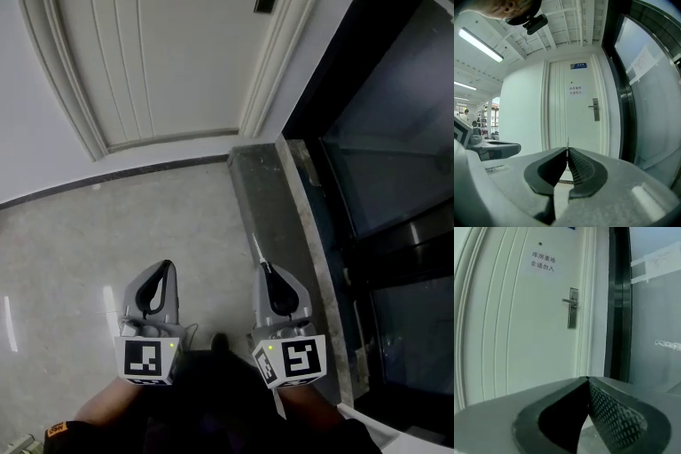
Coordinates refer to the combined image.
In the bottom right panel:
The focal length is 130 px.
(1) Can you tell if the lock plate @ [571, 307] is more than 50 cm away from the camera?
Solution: yes
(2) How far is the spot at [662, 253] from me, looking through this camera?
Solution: about 67.9 cm
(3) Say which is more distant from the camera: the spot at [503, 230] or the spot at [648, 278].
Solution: the spot at [648, 278]
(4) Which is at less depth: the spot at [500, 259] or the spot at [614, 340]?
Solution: the spot at [500, 259]
